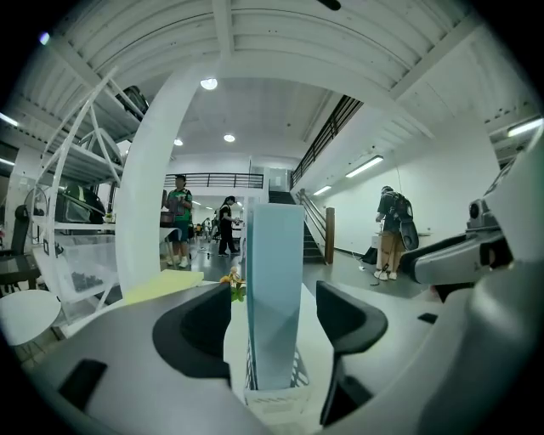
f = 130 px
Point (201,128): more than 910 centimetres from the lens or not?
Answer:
Nope.
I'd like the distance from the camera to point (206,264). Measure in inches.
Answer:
94.2 inches.
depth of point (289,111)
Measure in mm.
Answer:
It's about 4819 millimetres away.
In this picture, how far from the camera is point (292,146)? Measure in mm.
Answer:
Depth: 6810 millimetres.
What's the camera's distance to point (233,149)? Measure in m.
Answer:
Somewhere near 6.401 metres.
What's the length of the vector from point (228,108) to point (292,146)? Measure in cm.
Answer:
~399.0 centimetres
